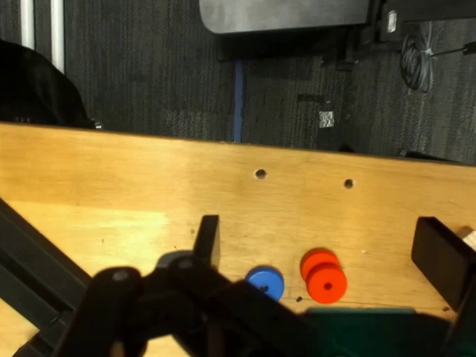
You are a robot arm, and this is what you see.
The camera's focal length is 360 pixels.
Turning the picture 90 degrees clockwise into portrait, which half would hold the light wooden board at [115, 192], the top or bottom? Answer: Top.
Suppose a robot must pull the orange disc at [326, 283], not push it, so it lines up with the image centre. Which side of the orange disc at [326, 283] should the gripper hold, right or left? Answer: Left.
